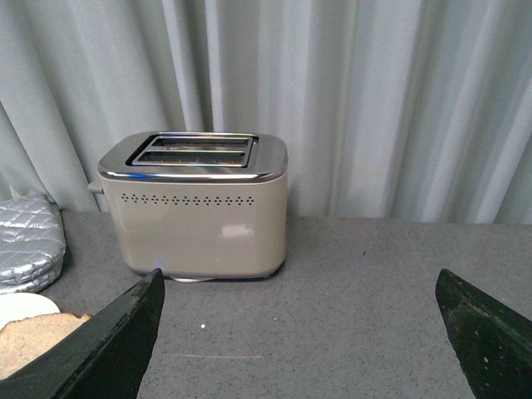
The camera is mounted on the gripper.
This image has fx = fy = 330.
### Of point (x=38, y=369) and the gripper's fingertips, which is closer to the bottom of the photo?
point (x=38, y=369)

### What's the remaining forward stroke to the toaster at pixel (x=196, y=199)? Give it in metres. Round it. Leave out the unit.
0.29

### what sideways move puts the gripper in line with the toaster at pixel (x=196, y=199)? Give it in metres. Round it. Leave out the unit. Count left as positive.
+0.10

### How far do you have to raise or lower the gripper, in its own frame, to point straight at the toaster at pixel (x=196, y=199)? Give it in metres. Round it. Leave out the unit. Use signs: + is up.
-0.13

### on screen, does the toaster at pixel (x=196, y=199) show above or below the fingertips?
above

